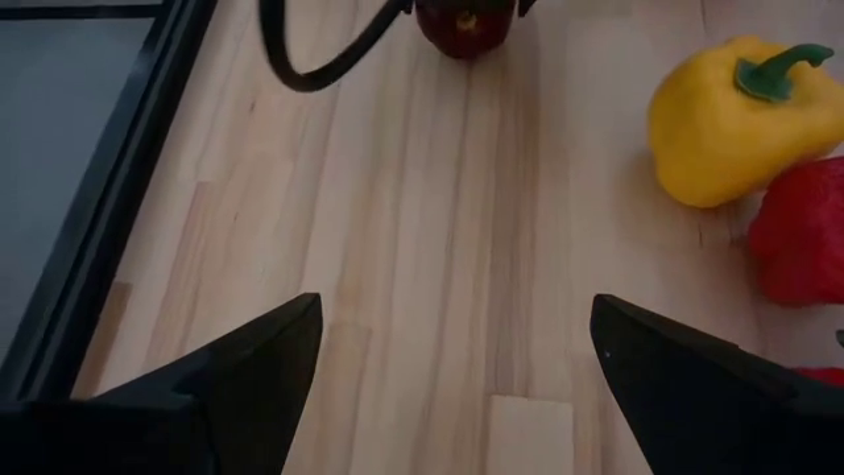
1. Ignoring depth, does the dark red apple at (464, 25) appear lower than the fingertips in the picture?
no
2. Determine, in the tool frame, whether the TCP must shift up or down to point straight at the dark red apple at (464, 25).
up
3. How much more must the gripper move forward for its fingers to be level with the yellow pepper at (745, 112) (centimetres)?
9.8
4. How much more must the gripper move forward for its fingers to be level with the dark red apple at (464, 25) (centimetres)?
20.4
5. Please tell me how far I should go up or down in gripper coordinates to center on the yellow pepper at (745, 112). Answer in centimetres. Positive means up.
+4.5
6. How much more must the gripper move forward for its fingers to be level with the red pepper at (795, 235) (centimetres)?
7.6
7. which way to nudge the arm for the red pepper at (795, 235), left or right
right
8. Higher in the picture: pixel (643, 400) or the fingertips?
the fingertips
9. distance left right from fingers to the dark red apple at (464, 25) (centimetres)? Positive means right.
+1.4
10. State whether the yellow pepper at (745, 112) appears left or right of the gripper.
right
